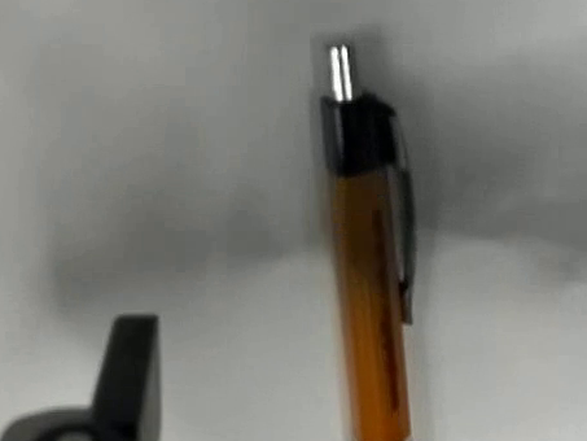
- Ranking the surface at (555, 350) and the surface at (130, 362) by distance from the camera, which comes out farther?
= surface at (555, 350)
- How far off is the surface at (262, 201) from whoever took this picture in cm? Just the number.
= 19.3
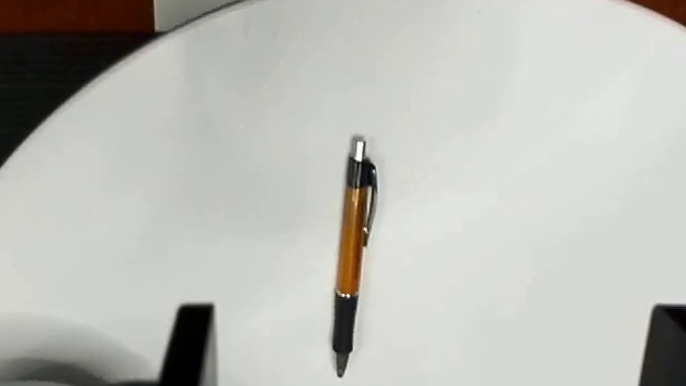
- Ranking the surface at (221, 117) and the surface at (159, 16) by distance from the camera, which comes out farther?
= surface at (159, 16)
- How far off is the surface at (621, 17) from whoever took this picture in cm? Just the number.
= 41.7
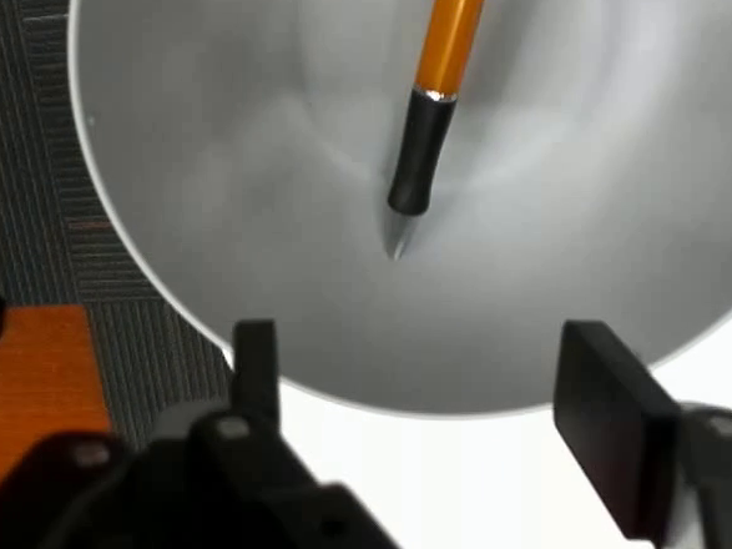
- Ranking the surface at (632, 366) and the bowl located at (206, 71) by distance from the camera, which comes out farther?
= bowl located at (206, 71)
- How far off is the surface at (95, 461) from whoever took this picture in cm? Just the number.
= 11.1
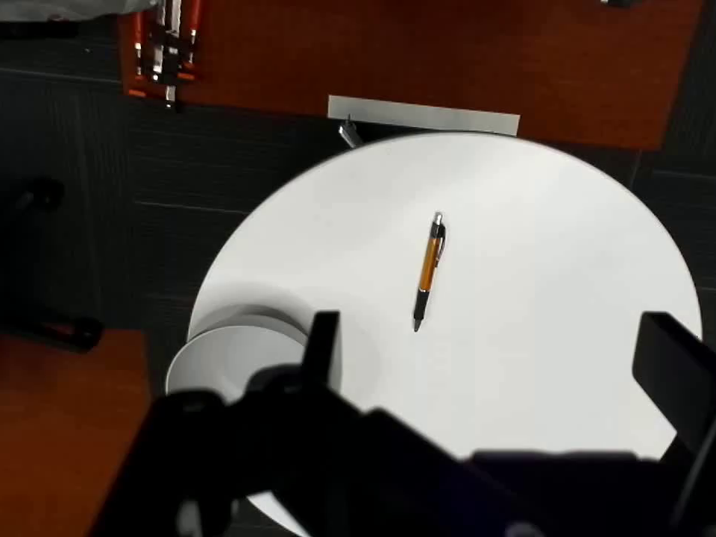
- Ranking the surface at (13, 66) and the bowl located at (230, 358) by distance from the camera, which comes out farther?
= surface at (13, 66)
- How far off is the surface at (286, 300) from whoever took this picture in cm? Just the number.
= 60.7
